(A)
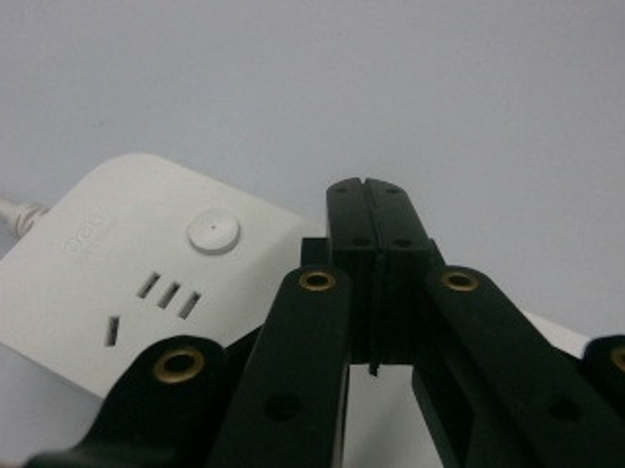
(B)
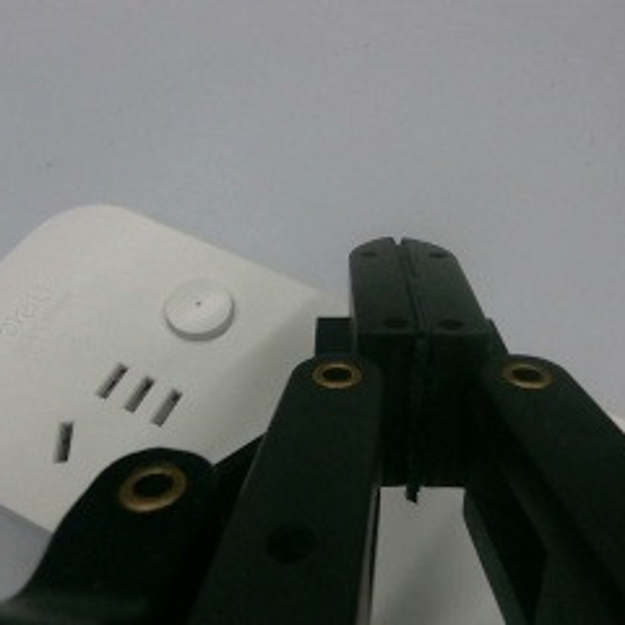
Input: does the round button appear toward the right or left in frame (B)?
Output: Left.
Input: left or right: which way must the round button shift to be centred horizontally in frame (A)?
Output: Right.
